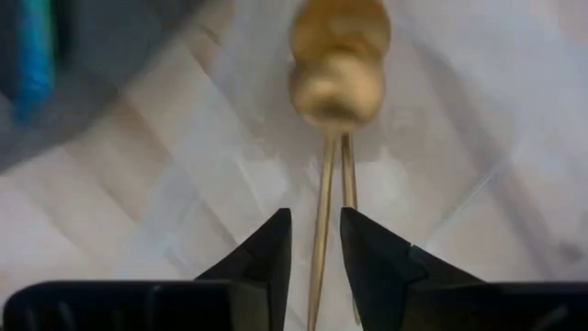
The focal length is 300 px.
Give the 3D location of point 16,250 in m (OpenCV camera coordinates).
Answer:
(-0.178, 0.054, 0.191)

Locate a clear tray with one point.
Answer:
[441,184]

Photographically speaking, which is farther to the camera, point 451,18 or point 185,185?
point 185,185

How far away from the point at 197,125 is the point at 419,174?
11.6 centimetres

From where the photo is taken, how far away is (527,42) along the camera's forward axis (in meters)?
0.127

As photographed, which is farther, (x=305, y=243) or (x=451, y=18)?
(x=305, y=243)

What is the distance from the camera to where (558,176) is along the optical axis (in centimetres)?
14.4

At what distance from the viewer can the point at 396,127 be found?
144 mm

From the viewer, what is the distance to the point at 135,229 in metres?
0.178

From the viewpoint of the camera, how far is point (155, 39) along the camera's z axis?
0.141m

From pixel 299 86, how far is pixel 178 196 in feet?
0.315

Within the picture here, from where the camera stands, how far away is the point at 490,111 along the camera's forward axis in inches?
5.41

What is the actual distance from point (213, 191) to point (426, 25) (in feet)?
0.431

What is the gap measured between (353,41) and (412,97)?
1.67 inches

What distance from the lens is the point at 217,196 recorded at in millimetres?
165

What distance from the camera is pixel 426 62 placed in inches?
5.25

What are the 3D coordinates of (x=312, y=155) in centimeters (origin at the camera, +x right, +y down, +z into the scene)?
(1.1, -0.6, 15.3)
